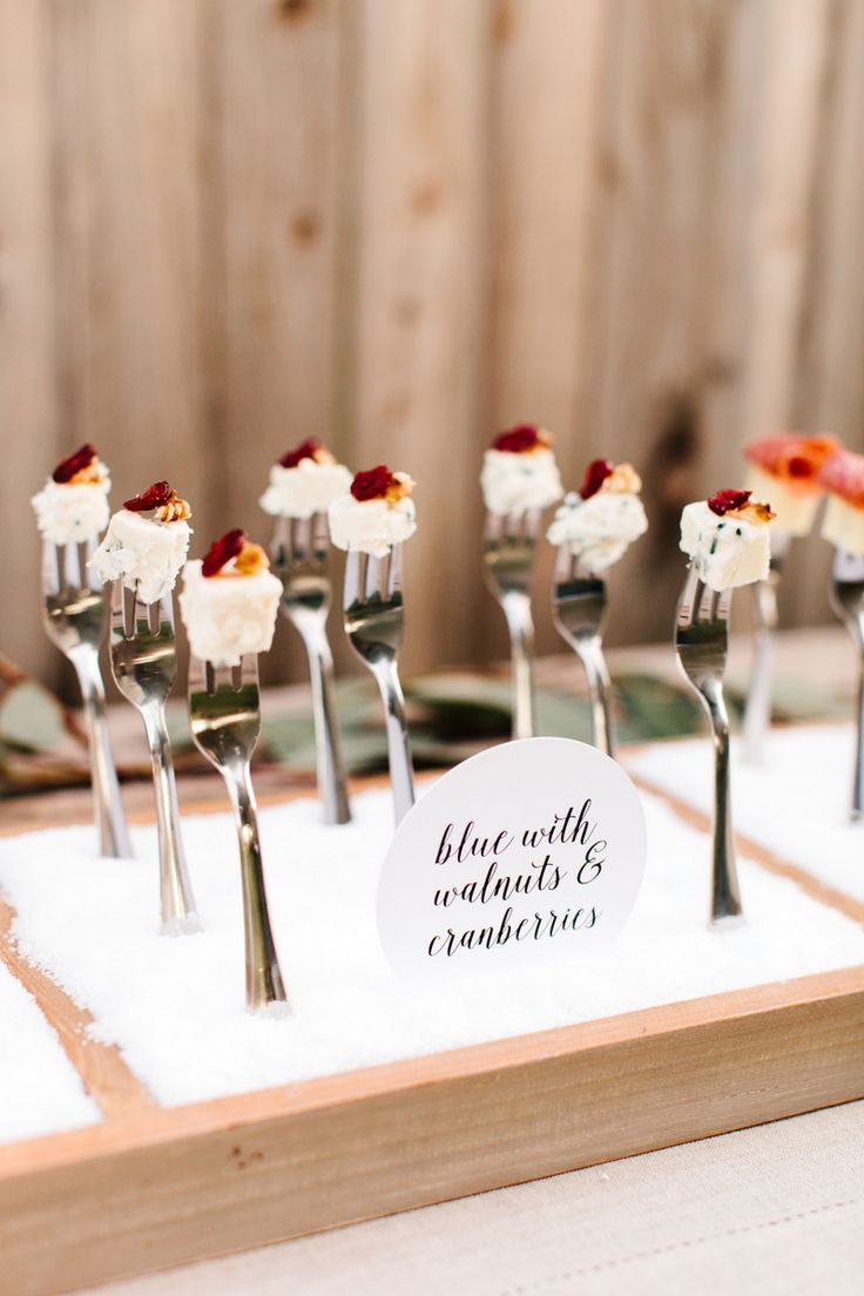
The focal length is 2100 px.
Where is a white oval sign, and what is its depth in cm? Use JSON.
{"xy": [513, 862], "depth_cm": 51.2}
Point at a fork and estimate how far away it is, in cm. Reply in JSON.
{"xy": [230, 757], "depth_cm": 50.0}
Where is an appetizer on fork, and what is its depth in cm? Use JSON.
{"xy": [235, 717], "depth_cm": 49.6}
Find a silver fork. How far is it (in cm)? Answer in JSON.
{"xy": [709, 687], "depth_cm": 55.4}
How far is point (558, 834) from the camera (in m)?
0.517
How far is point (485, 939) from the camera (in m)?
0.514
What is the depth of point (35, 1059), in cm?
47.5
